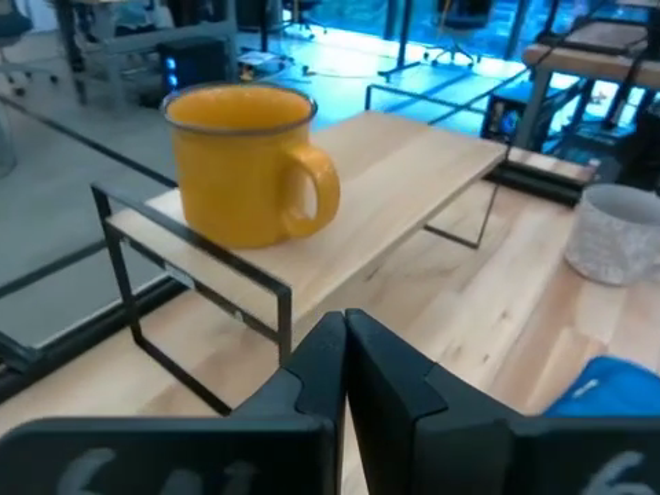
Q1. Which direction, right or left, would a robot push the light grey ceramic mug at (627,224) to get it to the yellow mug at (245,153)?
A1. left

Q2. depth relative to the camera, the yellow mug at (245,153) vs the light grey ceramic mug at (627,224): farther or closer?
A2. closer

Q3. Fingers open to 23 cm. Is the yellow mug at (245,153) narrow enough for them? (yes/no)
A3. yes

